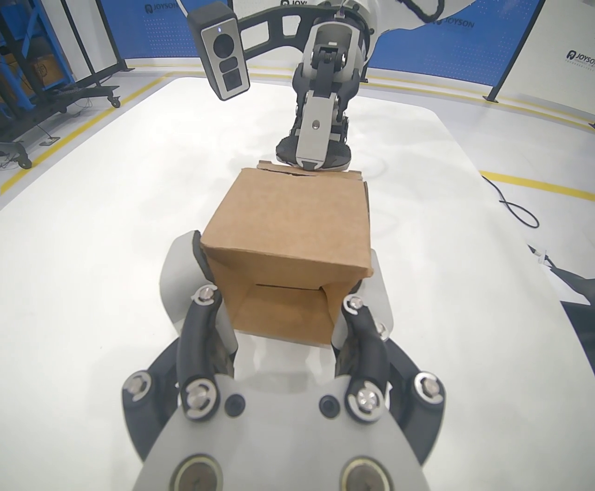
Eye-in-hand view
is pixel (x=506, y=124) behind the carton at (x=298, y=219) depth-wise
yes
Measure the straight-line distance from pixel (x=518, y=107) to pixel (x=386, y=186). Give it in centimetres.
Best guess: 351 centimetres.
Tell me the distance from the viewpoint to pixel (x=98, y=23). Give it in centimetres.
Looks like 218 centimetres.
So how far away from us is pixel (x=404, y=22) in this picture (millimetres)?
Its depth is about 187 millimetres.
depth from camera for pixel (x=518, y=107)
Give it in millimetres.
2233 millimetres, roughly.
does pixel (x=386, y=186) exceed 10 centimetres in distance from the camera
yes
